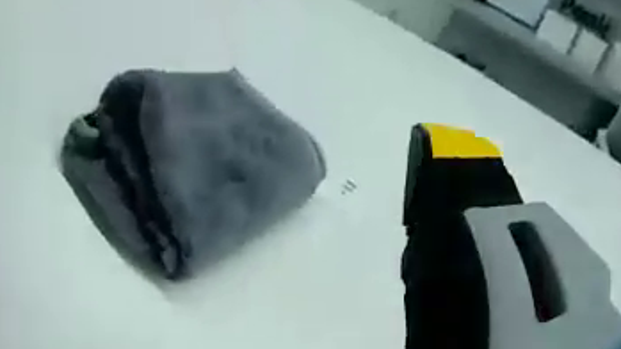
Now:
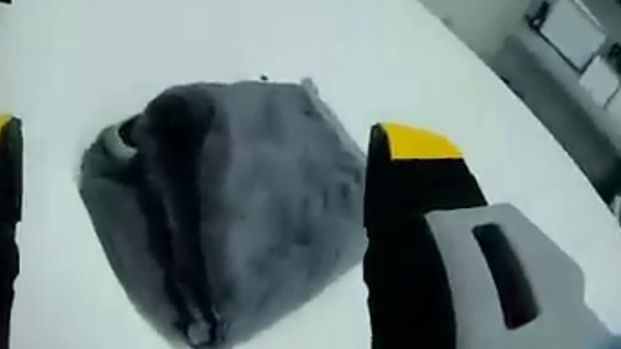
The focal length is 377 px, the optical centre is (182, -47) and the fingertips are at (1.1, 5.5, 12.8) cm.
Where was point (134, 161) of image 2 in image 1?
[99, 138]
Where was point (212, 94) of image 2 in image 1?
[146, 74]
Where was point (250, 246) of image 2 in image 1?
[192, 183]
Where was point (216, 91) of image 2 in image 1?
[150, 74]
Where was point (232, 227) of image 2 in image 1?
[173, 167]
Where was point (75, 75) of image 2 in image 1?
[45, 88]
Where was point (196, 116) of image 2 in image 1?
[133, 89]
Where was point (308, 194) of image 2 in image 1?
[239, 146]
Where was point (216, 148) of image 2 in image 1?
[150, 110]
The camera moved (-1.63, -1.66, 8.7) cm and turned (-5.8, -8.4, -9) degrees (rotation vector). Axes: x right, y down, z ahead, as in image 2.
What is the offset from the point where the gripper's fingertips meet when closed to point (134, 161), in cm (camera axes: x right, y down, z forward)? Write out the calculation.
Match in image 1: (99, 138)
Lens distortion: significant, but it mostly cancels in the depth
Corrected for the turn = (99, 138) rotated by (5.8, 8.4, 9) degrees = (135, 79)
Disparity in y = 79 - 161 = -82 px
Pixels from centre = 79 - (-47) = 126 px
Depth = (focal length * move down - pixels from centre * move ahead) / disparity = (377 * (-1.66) - 126 * 8.7) / (-82) = (-625.82 - 1096.2) / (-82) = -1722.02 / (-82) = 21.0 cm
Right of the camera: about -3.0 cm
Down from the camera: about 13.0 cm
From the fingertips = (right, down, depth) - fingertips = (-3.0, 13.0, 21.0) - (1.1, 5.5, 12.8) = (-4.1, 7.5, 8.2) cm
Would the fingertips close on that exact spot? no
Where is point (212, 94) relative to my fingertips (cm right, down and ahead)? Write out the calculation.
Match in image 1: (146, 74)
Lens distortion: small
Corrected for the turn = (146, 74) rotated by (5.8, 8.4, 9) degrees = (186, 30)
Disparity in y = 30 - 94 = -64 px
Pixels from centre = 30 - (-47) = 77 px
Depth = (focal length * move down - pixels from centre * move ahead) / disparity = (377 * (-1.66) - 77 * 8.7) / (-64) = (-625.82 - 669.9) / (-64) = -1295.72 / (-64) = 20.2 cm
Right of the camera: about 1.7 cm
Down from the camera: about 8.0 cm
From the fingertips = (right, down, depth) - fingertips = (1.7, 8.0, 20.2) - (1.1, 5.5, 12.8) = (0.6, 2.5, 7.4) cm
Would the fingertips close on that exact spot? no
